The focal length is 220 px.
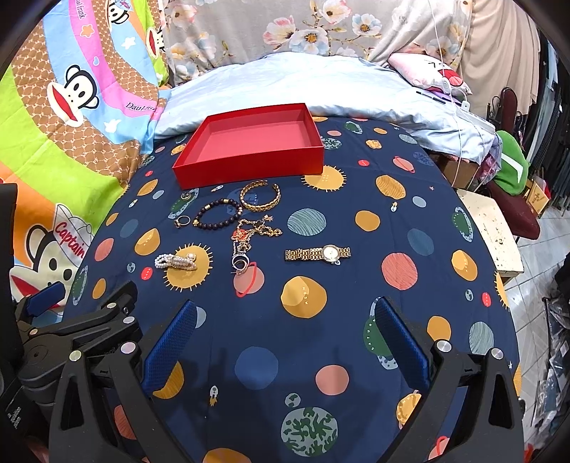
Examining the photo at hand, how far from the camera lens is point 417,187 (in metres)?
0.320

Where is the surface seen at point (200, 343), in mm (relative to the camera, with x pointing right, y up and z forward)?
(-88, -107, 198)

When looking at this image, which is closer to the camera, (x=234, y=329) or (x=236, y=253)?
(x=234, y=329)

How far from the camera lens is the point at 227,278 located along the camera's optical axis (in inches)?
9.61

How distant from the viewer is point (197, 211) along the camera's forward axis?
31.5 centimetres

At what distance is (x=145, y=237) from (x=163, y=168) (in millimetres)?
206

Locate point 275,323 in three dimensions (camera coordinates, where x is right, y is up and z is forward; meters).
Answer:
(-0.011, -0.083, 0.209)

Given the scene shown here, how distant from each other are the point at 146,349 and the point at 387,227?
0.933 feet

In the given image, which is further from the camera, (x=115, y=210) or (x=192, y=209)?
(x=115, y=210)

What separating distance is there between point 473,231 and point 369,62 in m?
1.205

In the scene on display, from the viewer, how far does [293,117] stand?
0.478m

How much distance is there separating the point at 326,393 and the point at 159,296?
216mm

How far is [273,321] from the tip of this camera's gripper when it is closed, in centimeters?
9.4

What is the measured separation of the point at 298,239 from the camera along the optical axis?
0.888ft

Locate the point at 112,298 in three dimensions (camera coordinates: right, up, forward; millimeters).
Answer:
(-117, -40, 111)

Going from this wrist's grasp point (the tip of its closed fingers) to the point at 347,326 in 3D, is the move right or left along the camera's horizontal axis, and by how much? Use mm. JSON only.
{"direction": "right", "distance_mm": 59}

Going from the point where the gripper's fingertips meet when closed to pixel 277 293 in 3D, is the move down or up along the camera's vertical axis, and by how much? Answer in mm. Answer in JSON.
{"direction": "down", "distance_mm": 20}

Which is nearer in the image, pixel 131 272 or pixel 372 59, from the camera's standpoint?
pixel 131 272

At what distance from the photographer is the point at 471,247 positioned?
0.781 feet

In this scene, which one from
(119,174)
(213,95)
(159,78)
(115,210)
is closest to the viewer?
(115,210)

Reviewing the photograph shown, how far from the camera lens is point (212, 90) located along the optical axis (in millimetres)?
674

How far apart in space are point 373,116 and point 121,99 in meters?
0.793

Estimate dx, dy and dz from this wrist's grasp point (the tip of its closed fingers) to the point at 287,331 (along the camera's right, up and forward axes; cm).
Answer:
(0.0, -5.3, 7.4)

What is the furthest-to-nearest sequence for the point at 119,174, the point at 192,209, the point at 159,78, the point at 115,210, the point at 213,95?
1. the point at 159,78
2. the point at 213,95
3. the point at 119,174
4. the point at 115,210
5. the point at 192,209

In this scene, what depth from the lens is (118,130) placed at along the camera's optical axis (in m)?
0.428

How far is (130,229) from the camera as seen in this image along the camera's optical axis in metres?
0.306

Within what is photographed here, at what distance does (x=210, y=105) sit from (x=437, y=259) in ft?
2.202
